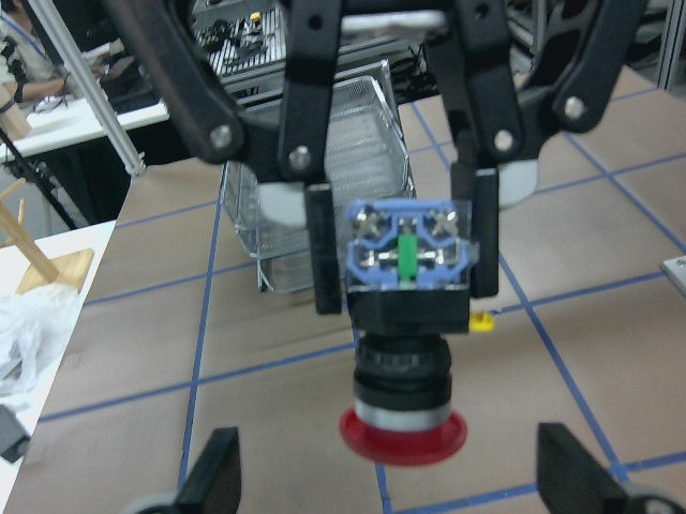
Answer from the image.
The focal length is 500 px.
Could you estimate how far the surface at (149, 291) is from the camera, in millimetres? Answer: 874 mm or so.
How far is the surface at (59, 95) from where the picture was taken, in millimetres? Answer: The surface at (59, 95) sits about 1710 mm away.
checking depth order, the surface at (408, 265) or the surface at (237, 330) nearer the camera? Answer: The surface at (408, 265) is in front.
For this image, determine the depth of the surface at (91, 330). (in millimetres) Answer: Estimated at 830 mm.
What is the distance between the camera and the surface at (515, 272), in millimetres? Answer: About 730 mm from the camera.
i need the depth for the surface at (130, 359)
(in millimetres) Answer: The depth is 763 mm.
